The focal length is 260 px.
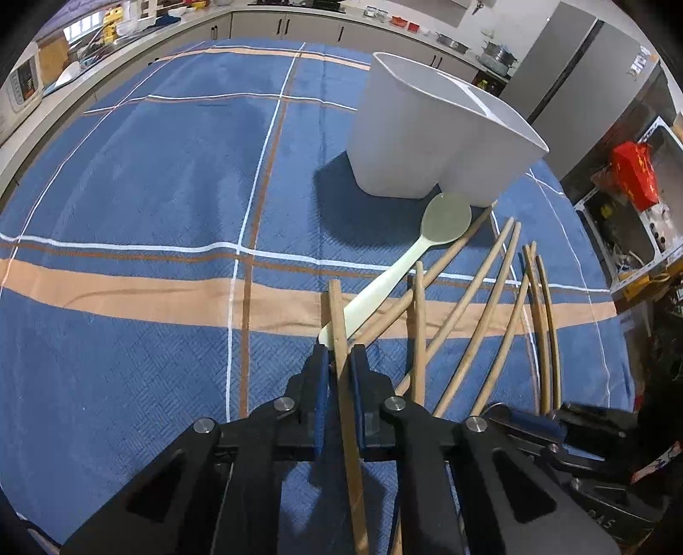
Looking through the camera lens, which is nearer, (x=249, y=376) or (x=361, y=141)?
(x=249, y=376)

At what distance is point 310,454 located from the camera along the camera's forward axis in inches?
2.52

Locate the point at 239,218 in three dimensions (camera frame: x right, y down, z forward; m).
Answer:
(-0.062, -0.041, 0.150)

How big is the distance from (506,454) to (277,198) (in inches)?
6.97

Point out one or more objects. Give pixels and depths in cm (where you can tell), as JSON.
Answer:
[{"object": "white two-compartment holder", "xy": [427, 137], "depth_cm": 13.7}, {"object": "wooden chopstick", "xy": [337, 316], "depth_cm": 13.4}, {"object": "blue plaid cloth", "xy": [150, 192], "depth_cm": 14.1}, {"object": "pale green spoon", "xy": [446, 218], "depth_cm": 18.8}, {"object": "fridge", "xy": [576, 73]}]

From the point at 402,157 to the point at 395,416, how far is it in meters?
0.150

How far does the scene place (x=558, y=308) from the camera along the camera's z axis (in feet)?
0.654

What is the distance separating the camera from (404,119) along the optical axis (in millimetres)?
125

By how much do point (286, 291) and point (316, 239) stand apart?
3.9cm

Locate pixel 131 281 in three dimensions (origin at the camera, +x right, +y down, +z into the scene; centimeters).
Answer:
(-12.0, -0.2, 11.6)

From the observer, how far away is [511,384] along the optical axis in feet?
0.493

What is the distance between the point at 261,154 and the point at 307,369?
162mm

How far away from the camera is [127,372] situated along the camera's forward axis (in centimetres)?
9.7

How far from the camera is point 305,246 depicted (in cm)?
15.4

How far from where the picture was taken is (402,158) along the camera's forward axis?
0.154m

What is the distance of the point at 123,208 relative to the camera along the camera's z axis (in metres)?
0.131

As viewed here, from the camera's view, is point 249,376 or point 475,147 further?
point 475,147

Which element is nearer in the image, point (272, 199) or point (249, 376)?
point (249, 376)
